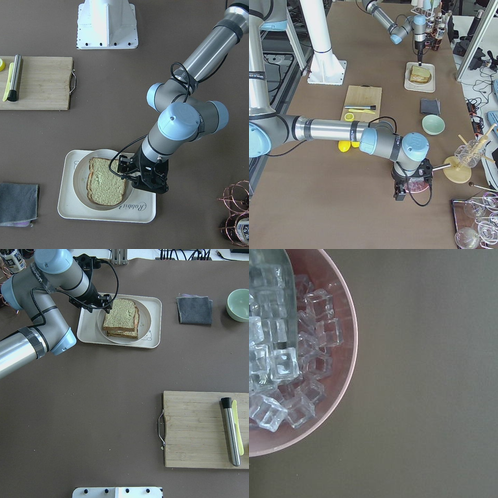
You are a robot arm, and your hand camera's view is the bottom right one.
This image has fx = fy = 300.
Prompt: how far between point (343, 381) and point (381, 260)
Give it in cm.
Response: It comes to 15.9cm.

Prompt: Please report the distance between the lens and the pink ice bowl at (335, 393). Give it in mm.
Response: Estimated at 261mm.

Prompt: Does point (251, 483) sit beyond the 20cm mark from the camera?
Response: yes

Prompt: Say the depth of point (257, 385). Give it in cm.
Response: Roughly 25.9cm.

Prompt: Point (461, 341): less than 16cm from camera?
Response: no

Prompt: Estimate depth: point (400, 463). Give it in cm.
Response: Estimated at 36.2cm.

